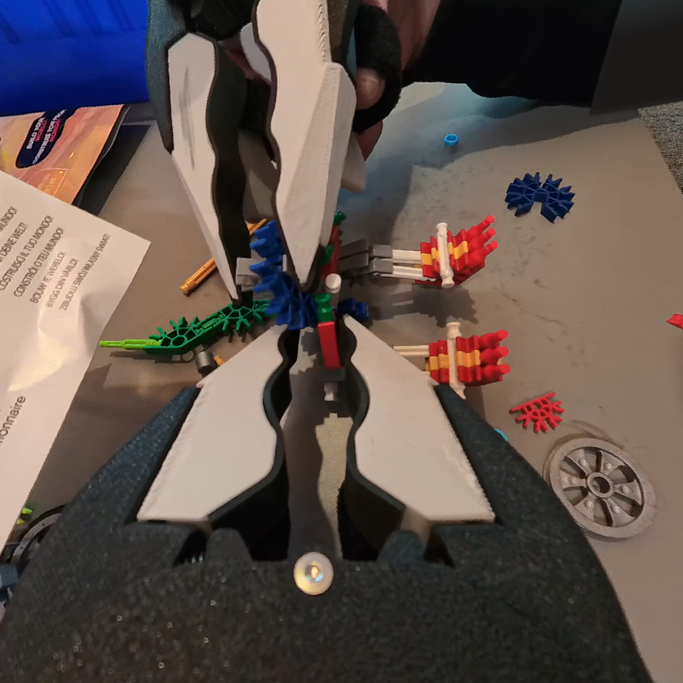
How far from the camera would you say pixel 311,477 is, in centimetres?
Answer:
15.5 centimetres
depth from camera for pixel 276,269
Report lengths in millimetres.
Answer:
113 millimetres
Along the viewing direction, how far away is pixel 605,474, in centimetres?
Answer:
14.8 centimetres
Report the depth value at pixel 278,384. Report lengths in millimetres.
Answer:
98 millimetres
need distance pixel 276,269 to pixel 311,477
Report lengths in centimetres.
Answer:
9.7 centimetres
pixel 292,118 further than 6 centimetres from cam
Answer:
yes
